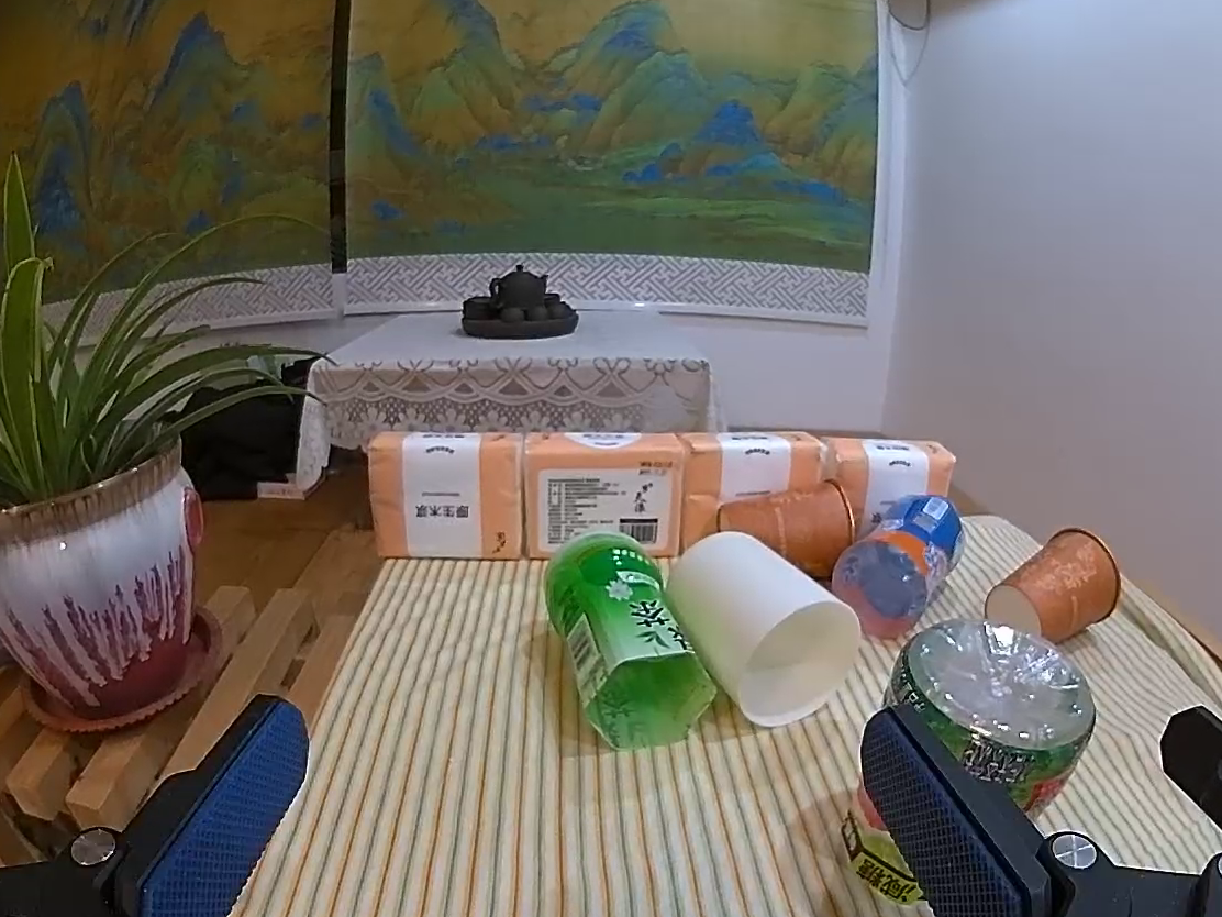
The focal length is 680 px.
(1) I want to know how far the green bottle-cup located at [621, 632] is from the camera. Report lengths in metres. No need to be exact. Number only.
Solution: 0.31
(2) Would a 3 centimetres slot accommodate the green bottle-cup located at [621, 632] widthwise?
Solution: No.
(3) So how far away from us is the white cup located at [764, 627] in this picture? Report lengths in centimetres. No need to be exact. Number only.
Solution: 31
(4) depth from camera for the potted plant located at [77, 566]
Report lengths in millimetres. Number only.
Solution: 265
